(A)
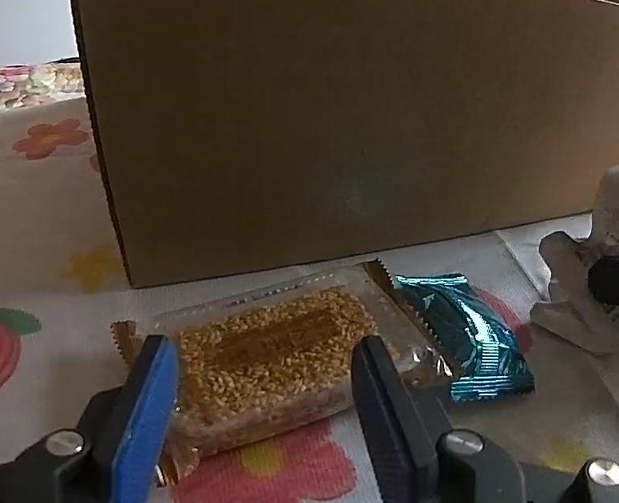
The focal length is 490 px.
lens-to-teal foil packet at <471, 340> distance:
16cm.
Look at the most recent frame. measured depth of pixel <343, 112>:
16cm.
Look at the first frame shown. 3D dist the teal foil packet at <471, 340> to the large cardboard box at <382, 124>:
8cm.
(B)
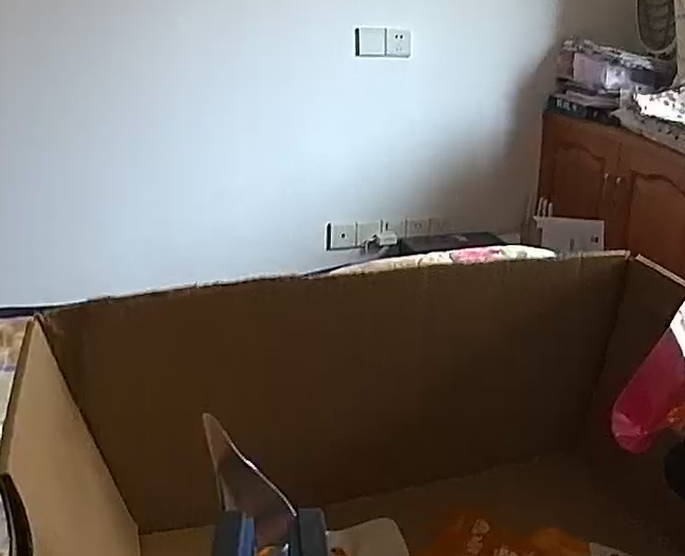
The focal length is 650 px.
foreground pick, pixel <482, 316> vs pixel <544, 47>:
Pixel <482, 316>.
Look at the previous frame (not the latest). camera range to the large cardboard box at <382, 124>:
17cm.
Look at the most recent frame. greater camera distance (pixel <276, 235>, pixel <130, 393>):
Pixel <276, 235>.
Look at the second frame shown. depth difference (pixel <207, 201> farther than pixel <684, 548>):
157cm.
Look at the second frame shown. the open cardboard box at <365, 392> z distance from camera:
30cm.
